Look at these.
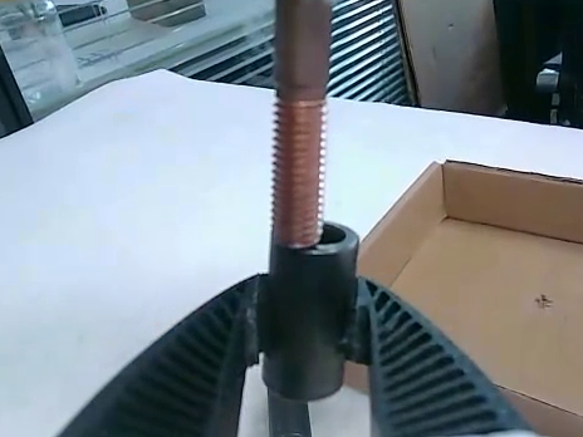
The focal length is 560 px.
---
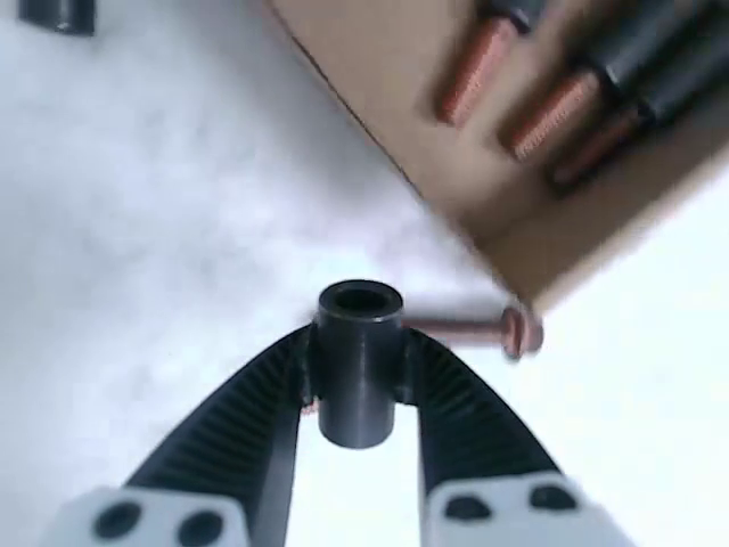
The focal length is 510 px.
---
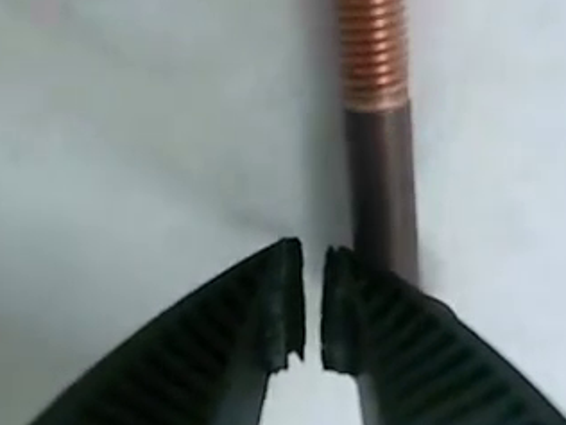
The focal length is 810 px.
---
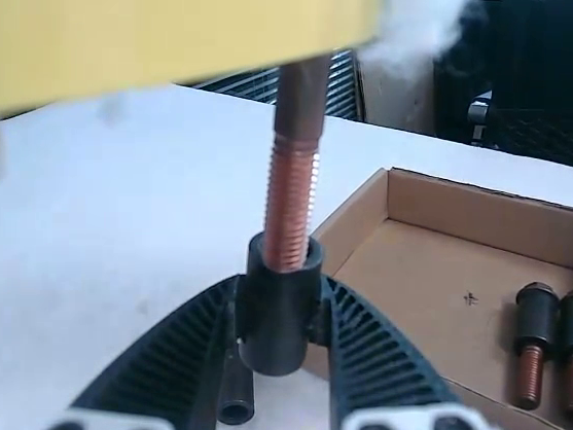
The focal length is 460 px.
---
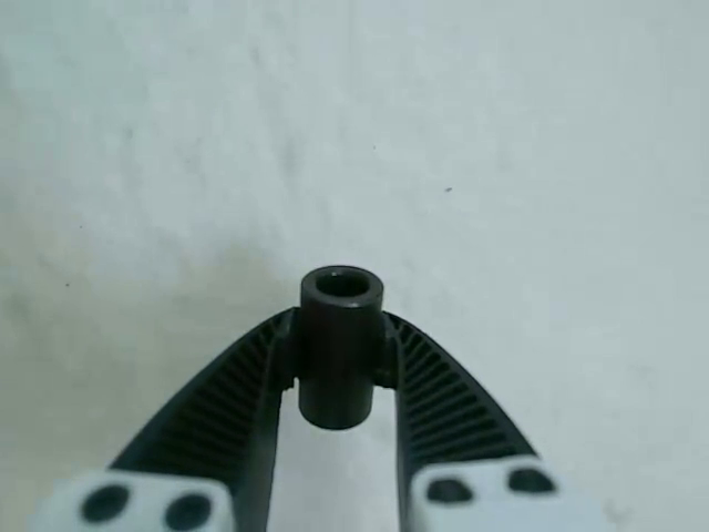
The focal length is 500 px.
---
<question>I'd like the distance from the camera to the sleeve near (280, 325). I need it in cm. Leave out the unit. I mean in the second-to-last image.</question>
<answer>12</answer>
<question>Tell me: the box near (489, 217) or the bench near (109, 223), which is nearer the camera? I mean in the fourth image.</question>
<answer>box</answer>
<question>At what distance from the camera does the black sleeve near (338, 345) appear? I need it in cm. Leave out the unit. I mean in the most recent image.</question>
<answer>12</answer>
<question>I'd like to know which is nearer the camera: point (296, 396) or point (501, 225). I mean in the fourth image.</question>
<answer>point (296, 396)</answer>
